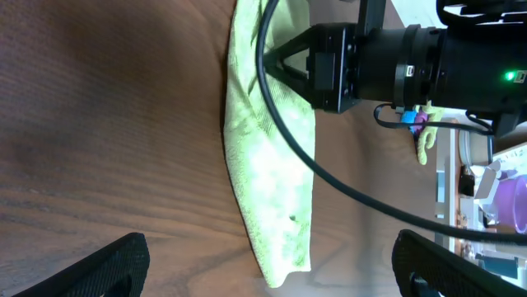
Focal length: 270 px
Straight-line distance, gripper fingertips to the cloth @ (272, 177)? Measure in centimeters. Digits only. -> 17.4
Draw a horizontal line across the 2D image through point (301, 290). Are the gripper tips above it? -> yes
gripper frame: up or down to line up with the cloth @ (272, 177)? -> down
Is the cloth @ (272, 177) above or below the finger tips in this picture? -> above
